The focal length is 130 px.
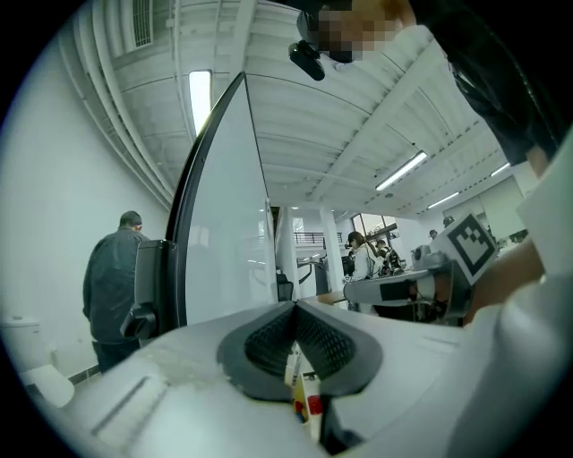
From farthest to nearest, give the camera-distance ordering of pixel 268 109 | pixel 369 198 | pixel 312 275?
pixel 369 198 → pixel 312 275 → pixel 268 109

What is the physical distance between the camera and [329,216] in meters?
3.176

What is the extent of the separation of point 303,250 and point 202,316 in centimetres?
399.2

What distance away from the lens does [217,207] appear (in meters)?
0.186

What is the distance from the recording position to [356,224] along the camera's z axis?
14.775 ft

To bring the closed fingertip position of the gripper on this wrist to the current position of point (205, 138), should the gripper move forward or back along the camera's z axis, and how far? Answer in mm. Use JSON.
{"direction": "forward", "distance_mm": 29}

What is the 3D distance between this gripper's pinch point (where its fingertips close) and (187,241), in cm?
11.5

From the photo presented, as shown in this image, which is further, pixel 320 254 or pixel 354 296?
pixel 320 254

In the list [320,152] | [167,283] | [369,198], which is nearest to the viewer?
[167,283]

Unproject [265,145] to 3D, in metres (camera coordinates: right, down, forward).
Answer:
(-0.362, -1.287, 1.796)

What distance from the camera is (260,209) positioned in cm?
62.2

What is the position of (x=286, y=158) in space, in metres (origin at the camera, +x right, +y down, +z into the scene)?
(-0.062, -1.213, 2.086)

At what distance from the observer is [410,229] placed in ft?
13.345

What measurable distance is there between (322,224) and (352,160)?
1.587 m

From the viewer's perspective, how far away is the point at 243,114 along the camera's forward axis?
32.9cm

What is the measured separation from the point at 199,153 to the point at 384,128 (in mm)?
2513

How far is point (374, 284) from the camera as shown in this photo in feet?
0.434

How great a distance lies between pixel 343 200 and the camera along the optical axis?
3.465 m

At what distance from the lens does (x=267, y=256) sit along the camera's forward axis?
0.765 m

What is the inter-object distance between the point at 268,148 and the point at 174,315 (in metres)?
2.236

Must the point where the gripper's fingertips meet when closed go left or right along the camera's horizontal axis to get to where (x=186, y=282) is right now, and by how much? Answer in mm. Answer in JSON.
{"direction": "left", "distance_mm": 103}

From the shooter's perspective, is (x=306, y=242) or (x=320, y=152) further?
(x=306, y=242)

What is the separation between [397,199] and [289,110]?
388.8 centimetres

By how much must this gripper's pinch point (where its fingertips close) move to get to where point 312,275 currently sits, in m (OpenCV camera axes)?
(0.493, 0.933, 2.831)

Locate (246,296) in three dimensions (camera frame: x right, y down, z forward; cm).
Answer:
(-10.4, 15.8, 30.1)

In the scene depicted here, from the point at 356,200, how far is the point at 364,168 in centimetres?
136.4

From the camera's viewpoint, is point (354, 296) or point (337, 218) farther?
point (337, 218)
